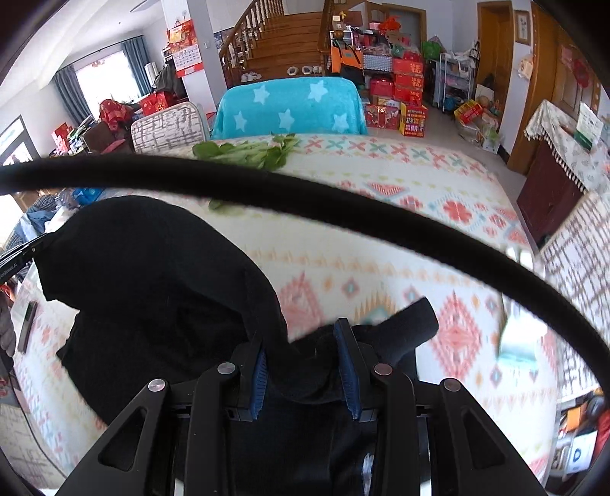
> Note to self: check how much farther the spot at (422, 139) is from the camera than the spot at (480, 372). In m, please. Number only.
1.78
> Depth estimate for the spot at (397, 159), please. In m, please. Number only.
0.42
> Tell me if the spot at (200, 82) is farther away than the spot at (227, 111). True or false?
True
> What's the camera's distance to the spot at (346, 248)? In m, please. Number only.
0.30
